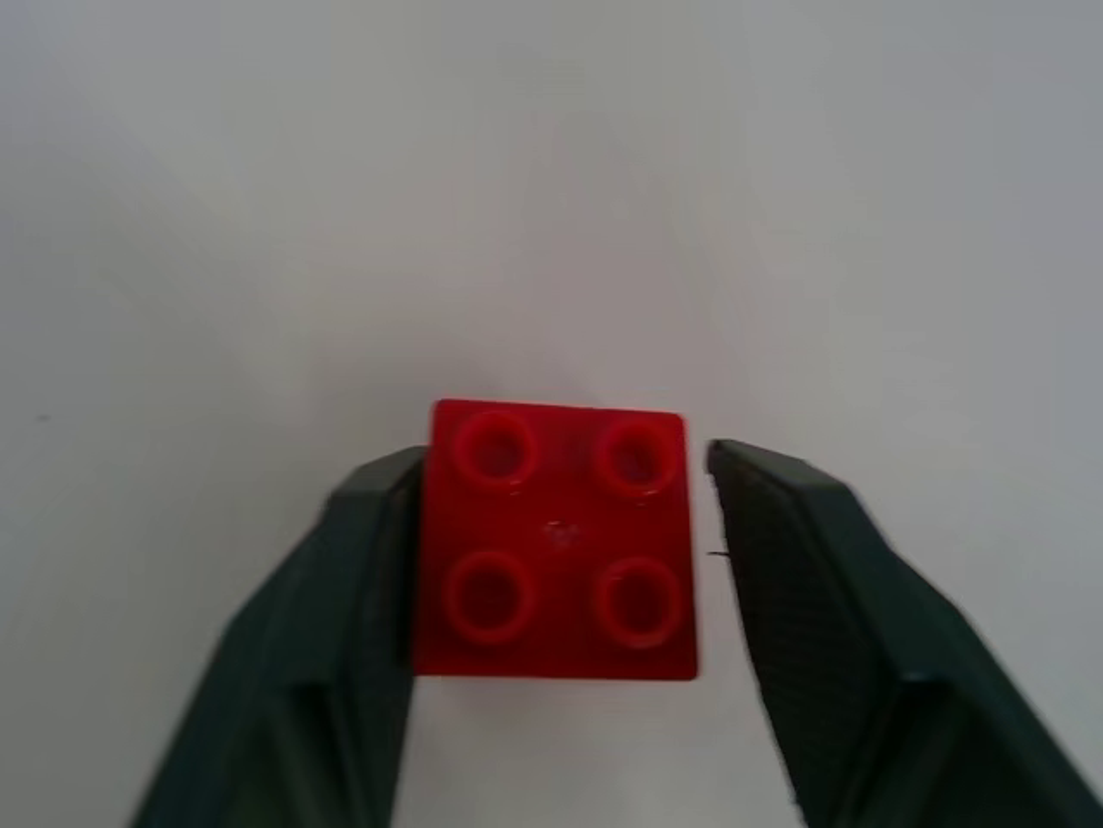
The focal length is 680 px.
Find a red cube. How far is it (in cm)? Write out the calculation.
Location: (559, 539)
Opposite edges: (420, 536), (691, 543)
Span in pixels = sqrt((691 - 420)^2 + (543 - 536)^2) = 271 px
Real span: about 3.3 cm
Distance = focal length * real span / span in pixels = 680 * 3.3 / 271 = 8.3 cm
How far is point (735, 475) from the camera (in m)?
0.092
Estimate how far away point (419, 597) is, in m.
0.081
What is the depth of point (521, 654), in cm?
7.8
